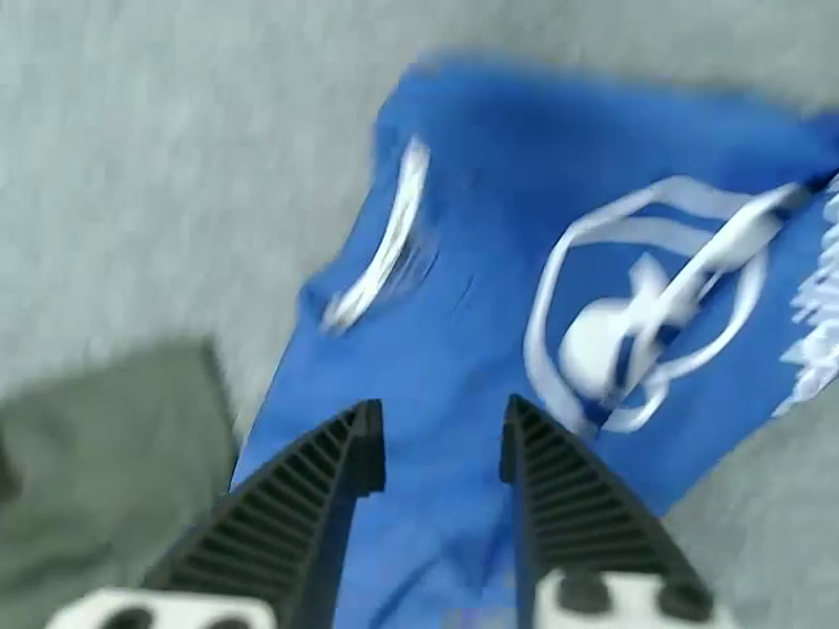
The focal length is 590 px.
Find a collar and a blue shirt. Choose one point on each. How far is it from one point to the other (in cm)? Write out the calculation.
Collar: pixel (387, 244), depth ≈ 22.3 cm
Blue shirt: pixel (446, 315), depth ≈ 22.5 cm
Difference across the image ≈ 3.5 cm
Depth difference = 22.5 - 22.3 = 0.2 cm
Distance = sqrt(difference across the image^2 + depth difference^2) = sqrt(3.5^2 + 0.2^2) = 3.5 cm
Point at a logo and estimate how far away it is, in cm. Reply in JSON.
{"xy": [643, 315], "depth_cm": 21.4}
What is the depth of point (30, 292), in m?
0.243
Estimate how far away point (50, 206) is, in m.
0.236
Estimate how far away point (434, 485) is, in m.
0.230
